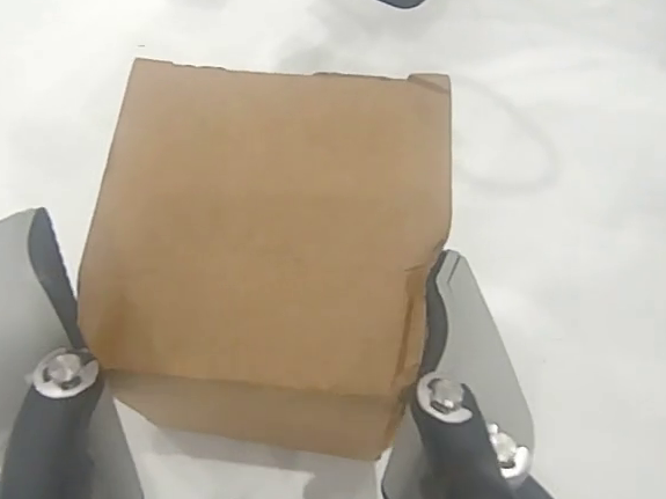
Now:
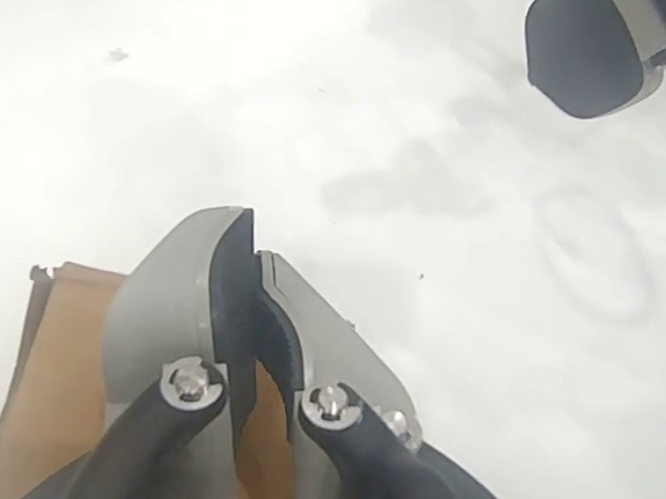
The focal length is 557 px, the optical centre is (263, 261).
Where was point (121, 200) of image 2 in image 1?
out of view
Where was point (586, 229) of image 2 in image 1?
[461, 94]
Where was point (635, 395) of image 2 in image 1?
[569, 241]
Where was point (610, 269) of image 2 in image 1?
[500, 124]
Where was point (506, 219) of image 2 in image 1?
hidden
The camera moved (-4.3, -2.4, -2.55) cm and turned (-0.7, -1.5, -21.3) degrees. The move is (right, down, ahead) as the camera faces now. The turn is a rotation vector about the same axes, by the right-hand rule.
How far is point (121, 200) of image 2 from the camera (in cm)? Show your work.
In image 1: out of view, so can't triangulate
Depth: about 25.0 cm
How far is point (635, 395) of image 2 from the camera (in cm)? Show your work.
In image 1: (569, 241)
Lens distortion: too large to triangulate
Depth: about 24.3 cm
